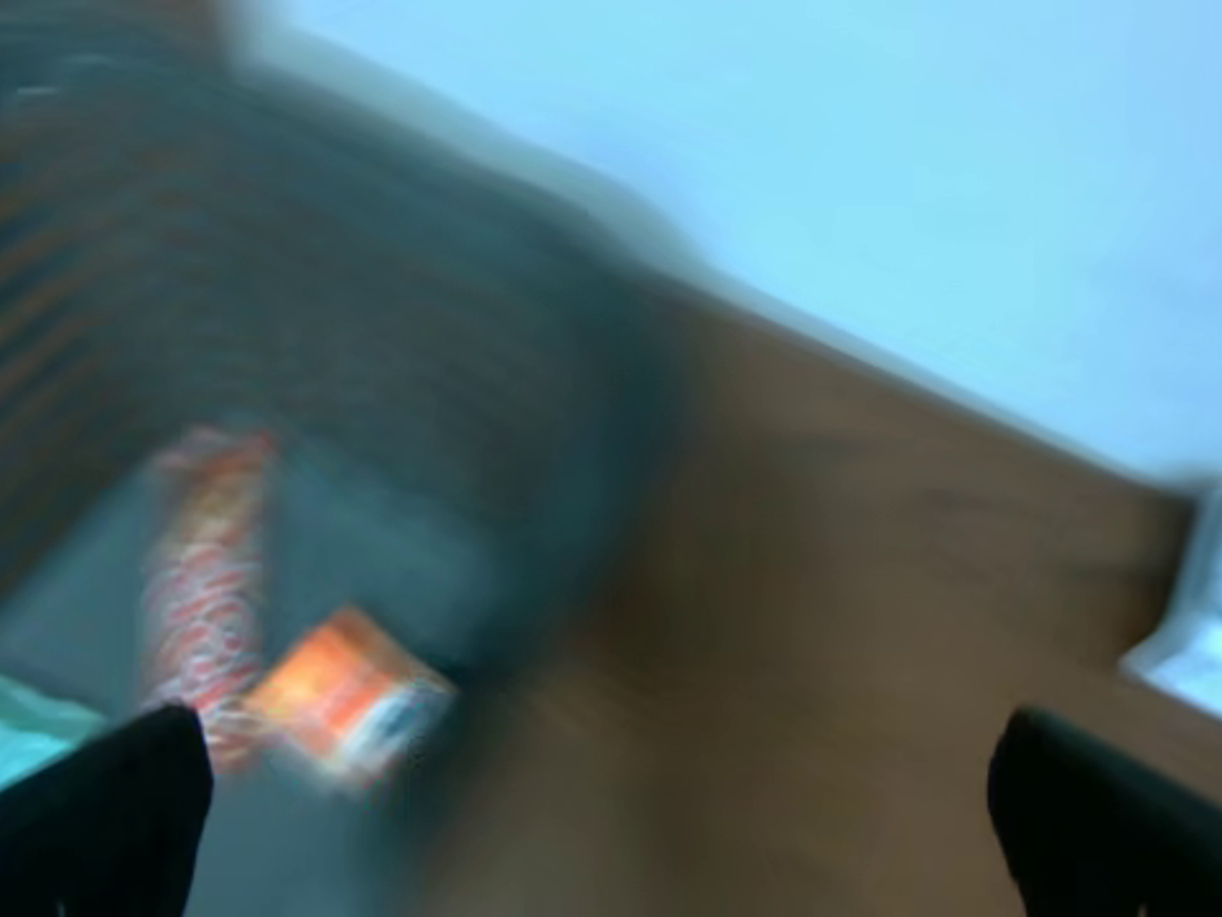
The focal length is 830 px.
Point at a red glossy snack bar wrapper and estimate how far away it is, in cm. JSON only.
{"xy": [207, 569], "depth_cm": 44.7}
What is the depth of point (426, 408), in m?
0.38
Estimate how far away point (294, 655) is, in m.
0.44
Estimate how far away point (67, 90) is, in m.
0.31
